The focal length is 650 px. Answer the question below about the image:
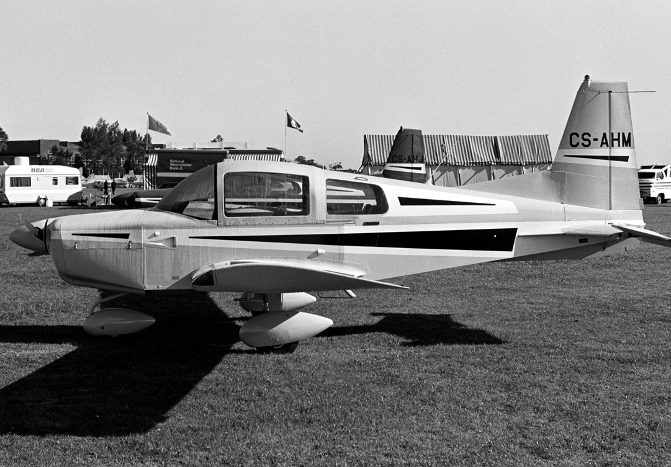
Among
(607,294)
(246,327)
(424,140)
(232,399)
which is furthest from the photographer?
(424,140)

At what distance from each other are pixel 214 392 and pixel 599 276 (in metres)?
8.55

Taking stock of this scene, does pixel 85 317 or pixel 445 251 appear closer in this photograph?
pixel 445 251

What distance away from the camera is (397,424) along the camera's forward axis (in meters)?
5.22

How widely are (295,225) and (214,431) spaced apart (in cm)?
263

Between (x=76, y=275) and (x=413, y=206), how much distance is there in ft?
12.5

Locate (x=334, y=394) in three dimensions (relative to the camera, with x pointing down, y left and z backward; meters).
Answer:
(1.47, 0.01, -5.89)

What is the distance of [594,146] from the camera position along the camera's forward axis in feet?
26.9

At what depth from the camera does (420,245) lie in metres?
7.40

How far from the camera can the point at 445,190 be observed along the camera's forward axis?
7684 mm

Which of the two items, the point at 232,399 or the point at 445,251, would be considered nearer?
the point at 232,399

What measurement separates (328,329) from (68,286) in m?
5.33

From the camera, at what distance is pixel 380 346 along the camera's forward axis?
7569mm

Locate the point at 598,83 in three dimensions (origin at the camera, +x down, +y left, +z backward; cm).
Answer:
(-187, -328, -807)

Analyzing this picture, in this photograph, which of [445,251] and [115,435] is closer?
[115,435]

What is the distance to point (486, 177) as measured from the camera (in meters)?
42.7

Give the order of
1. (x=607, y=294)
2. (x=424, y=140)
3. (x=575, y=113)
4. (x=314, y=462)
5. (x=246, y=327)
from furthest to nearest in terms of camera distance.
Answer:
(x=424, y=140)
(x=607, y=294)
(x=575, y=113)
(x=246, y=327)
(x=314, y=462)

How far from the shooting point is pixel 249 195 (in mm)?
7027

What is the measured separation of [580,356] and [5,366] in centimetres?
608

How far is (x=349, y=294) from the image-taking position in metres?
8.38

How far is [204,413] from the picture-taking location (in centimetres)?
545

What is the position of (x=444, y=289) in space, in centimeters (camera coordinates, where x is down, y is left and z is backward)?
(96, -187, -1116)

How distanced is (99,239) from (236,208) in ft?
4.88
